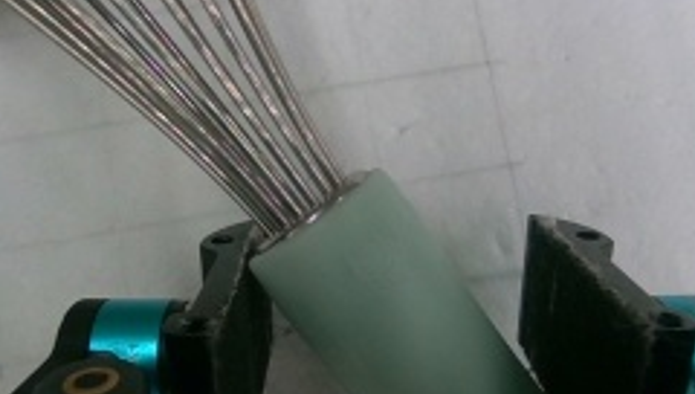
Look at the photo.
**Please determine how far apart point (102, 270) and point (175, 224) are. Measure in cm. Answer in a sentence.**
The 3D distance between point (102, 270) and point (175, 224) comes to 1.5 centimeters.

**The whisk at (415, 346) is less than 4 centimeters from camera, true? Write 1 for yes and 0 for no.**
0

**distance camera point (102, 270)
Measure in cm. Answer in a sentence.**
The z-distance from the camera to point (102, 270) is 11.0 centimeters.

**distance camera point (499, 201)
Measure in cm. Answer in a sentence.**
Seen from the camera, point (499, 201) lies at a depth of 11.7 centimeters.

**From point (499, 201), how far is the whisk at (415, 346) (cm)? Answer in a sentence.**
Measured point to point, point (499, 201) and the whisk at (415, 346) are 4.5 centimeters apart.

**Find the depth of point (447, 357). Measure in cm. Answer in a sentence.**
The camera sees point (447, 357) at a depth of 7.7 centimeters.

**If I'm looking through this camera, how far away is point (175, 224) (cm)? Answer in a sentence.**
The depth of point (175, 224) is 11.2 centimeters.

**What is the distance between the camera and point (673, 331) (cm)? Answer in a sentence.**
Point (673, 331) is at a depth of 6.4 centimeters.

